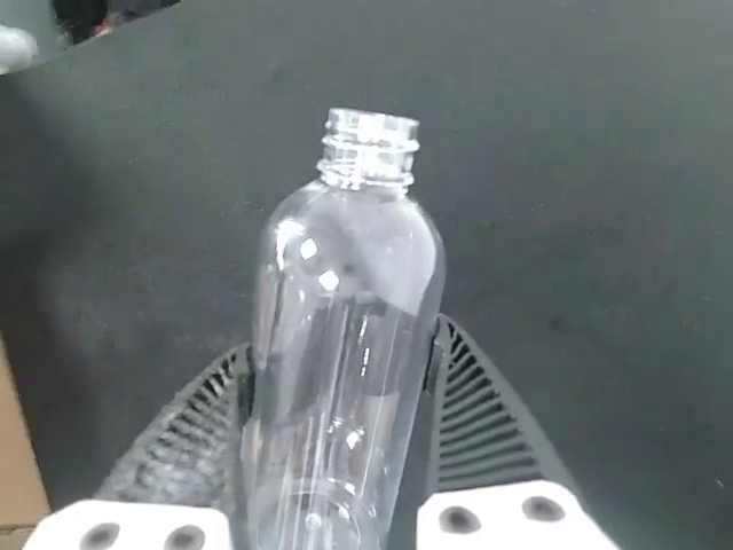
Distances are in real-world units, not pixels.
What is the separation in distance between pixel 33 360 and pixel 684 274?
1.142 feet

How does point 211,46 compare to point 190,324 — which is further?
point 211,46

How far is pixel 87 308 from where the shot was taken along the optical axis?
29.3cm

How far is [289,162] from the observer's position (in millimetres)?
316

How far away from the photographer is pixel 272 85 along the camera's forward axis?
13.30 inches

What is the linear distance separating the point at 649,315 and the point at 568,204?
0.234ft

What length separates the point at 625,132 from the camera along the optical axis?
300 millimetres

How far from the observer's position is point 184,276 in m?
0.294

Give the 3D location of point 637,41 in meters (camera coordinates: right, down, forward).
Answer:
(0.171, -0.140, 0.321)

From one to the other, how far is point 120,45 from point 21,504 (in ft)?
0.960

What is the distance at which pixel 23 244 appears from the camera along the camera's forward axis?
313 mm

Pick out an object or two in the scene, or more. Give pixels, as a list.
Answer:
- clear bottle (344, 287)

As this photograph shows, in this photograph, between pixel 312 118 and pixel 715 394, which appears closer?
pixel 715 394

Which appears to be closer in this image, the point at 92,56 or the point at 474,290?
the point at 474,290

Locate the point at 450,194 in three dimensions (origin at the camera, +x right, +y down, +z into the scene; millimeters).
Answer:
(52, -43, 298)

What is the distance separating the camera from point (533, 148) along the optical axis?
30.3 centimetres

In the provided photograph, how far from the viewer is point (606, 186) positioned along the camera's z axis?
28.9cm

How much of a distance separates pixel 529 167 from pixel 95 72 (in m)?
0.293
